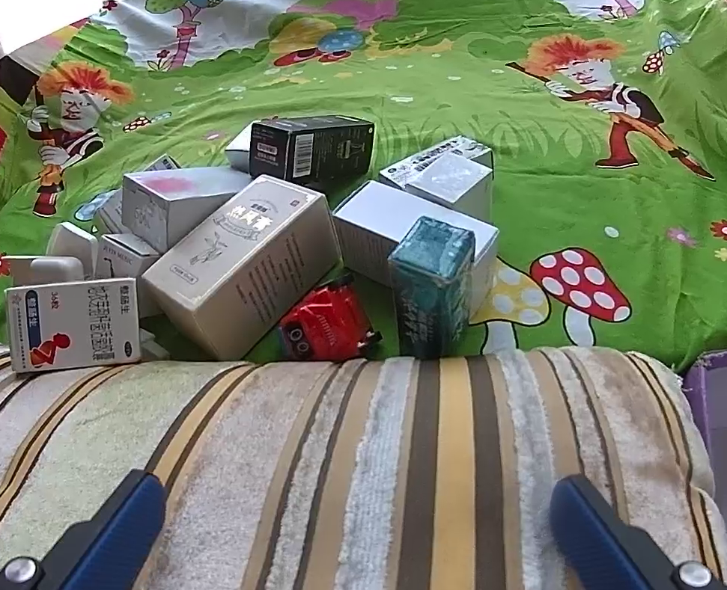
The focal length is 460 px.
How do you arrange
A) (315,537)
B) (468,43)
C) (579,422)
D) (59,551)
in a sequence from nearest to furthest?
1. (59,551)
2. (315,537)
3. (579,422)
4. (468,43)

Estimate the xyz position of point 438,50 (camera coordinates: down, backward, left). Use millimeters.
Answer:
(-292, -487, -88)

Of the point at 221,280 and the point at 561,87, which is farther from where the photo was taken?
the point at 561,87

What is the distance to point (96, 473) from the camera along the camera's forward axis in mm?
119

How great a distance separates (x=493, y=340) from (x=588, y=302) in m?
0.06

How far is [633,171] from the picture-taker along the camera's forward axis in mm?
309

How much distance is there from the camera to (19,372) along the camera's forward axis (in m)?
0.17

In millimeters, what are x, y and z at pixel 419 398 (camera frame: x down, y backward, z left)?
(33, -142, -18)

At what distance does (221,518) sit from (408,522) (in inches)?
1.88

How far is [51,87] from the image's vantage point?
0.42 meters

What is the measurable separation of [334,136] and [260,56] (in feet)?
1.11

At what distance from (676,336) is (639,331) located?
2.4 centimetres

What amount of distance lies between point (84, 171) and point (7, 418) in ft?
1.16

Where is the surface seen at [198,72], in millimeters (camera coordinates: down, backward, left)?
(-297, -530, 214)

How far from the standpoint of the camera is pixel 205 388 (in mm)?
159

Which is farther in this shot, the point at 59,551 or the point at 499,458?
the point at 499,458

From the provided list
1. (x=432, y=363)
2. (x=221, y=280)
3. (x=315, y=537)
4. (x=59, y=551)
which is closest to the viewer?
(x=59, y=551)

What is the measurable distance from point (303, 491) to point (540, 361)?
0.331 feet

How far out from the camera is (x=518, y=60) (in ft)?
1.48

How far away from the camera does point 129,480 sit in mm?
95

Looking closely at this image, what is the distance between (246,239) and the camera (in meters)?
0.23

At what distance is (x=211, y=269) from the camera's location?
217 millimetres

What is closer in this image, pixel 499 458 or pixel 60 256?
pixel 499 458
